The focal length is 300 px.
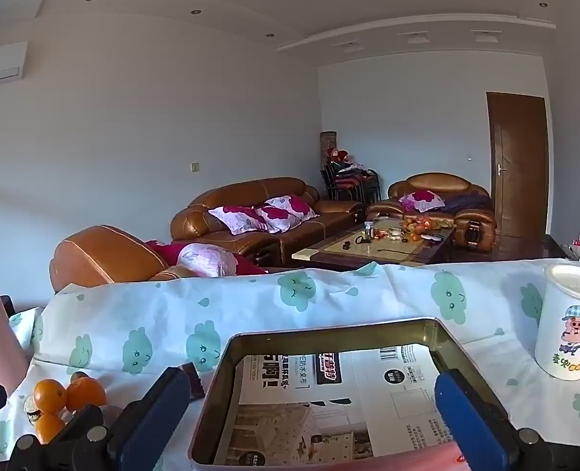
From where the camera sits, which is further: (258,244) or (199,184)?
(199,184)

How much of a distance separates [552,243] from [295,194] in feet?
11.52

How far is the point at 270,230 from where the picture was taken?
2592 mm

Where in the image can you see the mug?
[574, 325]

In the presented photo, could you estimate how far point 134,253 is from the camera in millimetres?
1152

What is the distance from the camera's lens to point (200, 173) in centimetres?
288.7

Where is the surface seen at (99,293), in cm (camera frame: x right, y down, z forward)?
(-27.8, 7.1, 36.1)

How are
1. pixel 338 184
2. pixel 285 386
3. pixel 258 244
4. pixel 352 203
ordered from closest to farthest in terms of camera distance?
1. pixel 285 386
2. pixel 258 244
3. pixel 352 203
4. pixel 338 184

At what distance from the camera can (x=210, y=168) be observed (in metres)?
2.98

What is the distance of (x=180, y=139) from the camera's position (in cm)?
265.5

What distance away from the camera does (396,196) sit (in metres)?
3.81

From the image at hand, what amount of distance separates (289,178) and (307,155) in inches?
33.53

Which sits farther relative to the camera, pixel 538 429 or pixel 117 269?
pixel 117 269

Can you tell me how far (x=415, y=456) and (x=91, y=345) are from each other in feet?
1.26

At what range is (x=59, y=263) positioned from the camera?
128.2 centimetres

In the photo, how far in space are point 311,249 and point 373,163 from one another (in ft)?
9.69

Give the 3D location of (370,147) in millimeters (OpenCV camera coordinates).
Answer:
(1197, -1375, 4297)

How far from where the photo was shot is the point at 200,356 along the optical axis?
0.30 meters
